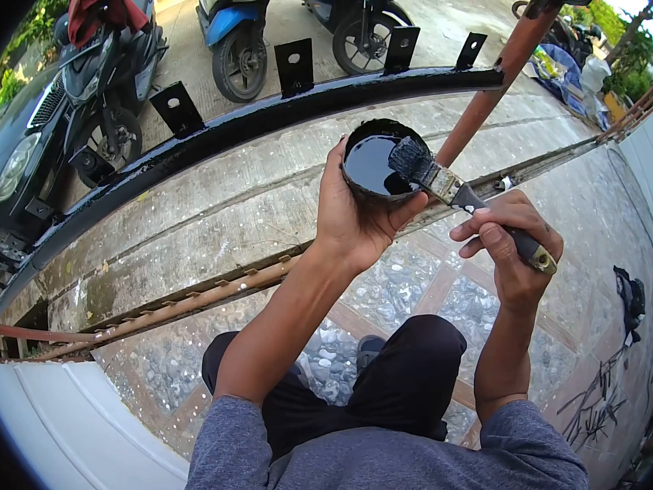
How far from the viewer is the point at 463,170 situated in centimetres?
101.0

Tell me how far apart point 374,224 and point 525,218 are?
14.9cm

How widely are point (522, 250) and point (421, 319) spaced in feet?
0.768

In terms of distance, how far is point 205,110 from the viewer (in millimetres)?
1225

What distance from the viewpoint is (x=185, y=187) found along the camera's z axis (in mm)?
1040

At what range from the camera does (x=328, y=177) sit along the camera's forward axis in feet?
0.742

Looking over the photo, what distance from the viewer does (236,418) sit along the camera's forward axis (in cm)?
21.4

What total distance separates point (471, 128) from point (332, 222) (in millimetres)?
365

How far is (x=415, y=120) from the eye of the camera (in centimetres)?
113.2

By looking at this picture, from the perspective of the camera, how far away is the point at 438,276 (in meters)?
0.801

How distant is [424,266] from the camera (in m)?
0.827

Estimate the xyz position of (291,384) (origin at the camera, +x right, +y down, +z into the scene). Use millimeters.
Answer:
(-67, 257, 411)

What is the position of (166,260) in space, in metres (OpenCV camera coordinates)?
(-0.675, 0.072, 0.906)

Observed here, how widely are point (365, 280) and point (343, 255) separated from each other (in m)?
0.620

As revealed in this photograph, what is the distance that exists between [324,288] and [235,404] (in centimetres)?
17.7

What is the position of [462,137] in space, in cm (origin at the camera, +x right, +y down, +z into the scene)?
(26.4, -21.0, 40.5)

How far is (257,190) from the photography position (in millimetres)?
1015
